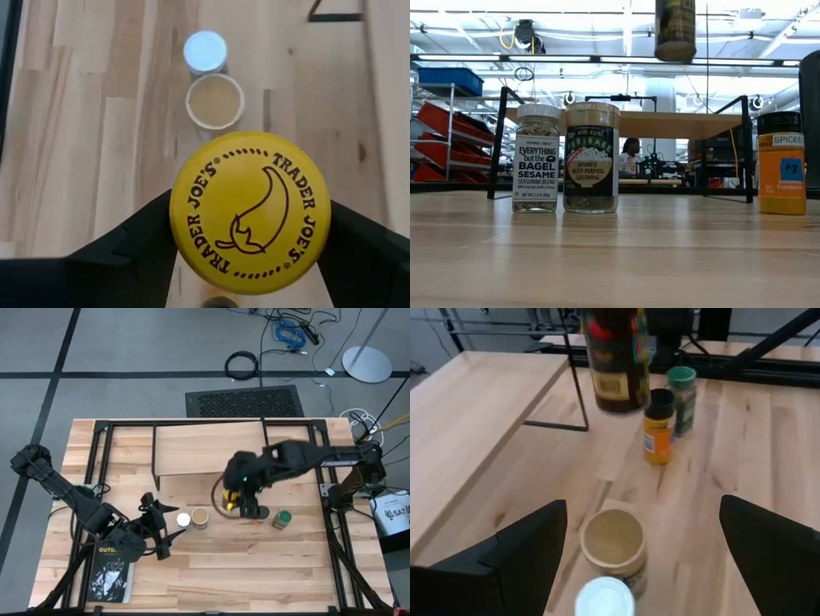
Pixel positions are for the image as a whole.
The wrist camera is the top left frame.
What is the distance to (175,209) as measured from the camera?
8.2 cm

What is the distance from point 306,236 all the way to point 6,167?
438 millimetres

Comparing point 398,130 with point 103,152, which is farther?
point 103,152

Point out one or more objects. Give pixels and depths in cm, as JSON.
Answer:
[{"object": "yellow-lidded jar", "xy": [249, 212], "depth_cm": 7.8}, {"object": "lid", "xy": [179, 224], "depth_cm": 8.1}]

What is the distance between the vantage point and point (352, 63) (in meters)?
0.385

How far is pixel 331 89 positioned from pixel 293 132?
0.083 m

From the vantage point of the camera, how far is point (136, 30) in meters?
0.413

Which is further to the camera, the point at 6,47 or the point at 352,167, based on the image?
the point at 6,47

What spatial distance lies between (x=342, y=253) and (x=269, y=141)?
3.8 centimetres

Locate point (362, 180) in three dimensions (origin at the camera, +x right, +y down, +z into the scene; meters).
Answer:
(0.213, 0.035, 0.362)

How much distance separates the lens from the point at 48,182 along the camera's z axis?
0.388 meters

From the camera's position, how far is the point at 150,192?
0.377 m

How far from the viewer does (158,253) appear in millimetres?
74

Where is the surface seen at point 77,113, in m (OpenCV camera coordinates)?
(-0.179, -0.057, 0.400)

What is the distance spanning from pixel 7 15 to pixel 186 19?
0.268m

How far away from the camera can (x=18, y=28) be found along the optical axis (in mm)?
424

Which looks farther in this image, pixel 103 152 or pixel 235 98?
pixel 103 152

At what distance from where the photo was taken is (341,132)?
0.372 m
